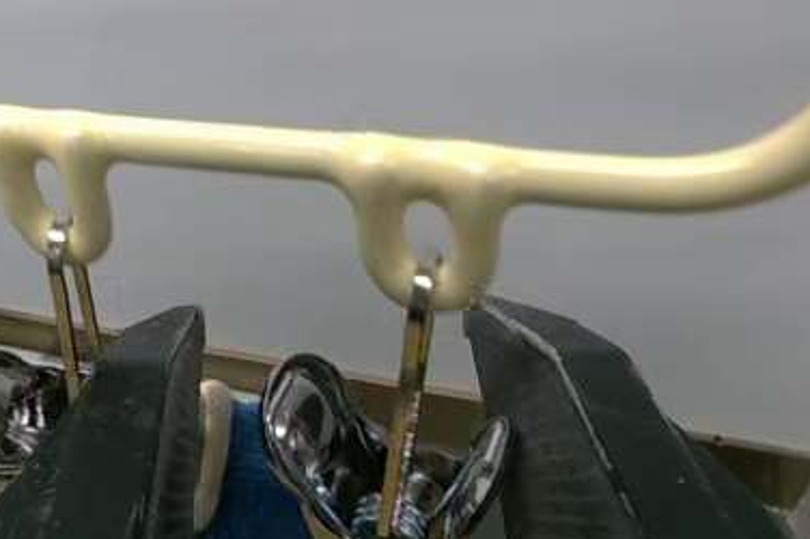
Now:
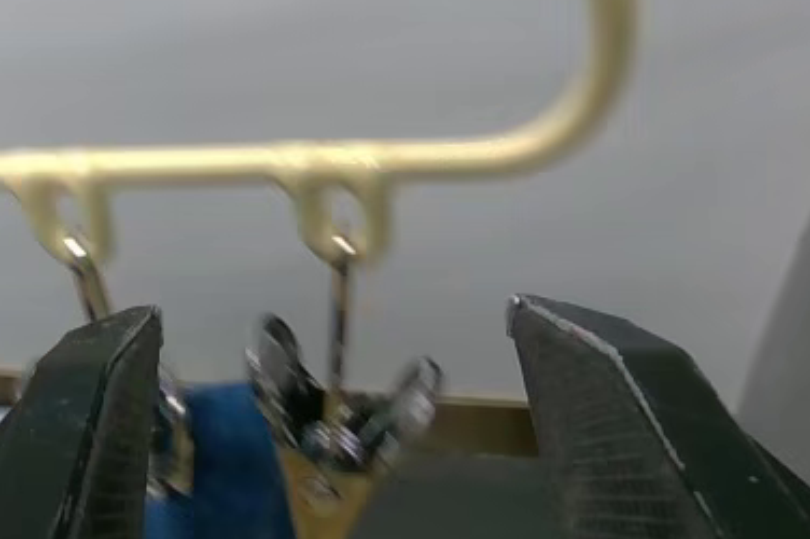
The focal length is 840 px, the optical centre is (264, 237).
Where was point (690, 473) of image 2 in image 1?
on the gripper
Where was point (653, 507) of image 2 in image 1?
on the gripper
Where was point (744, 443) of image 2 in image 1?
on the gripper
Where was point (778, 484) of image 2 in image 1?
on the gripper
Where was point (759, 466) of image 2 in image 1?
on the gripper
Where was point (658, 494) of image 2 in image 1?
on the gripper
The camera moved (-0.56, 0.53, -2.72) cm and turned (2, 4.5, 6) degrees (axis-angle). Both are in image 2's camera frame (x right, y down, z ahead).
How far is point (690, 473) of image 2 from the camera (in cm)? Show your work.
In image 1: it moves with the camera, so can't triangulate
Depth by eye ≈ 6.7 cm
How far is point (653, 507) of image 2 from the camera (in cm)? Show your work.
In image 1: it moves with the camera, so can't triangulate
Depth by eye ≈ 7.1 cm
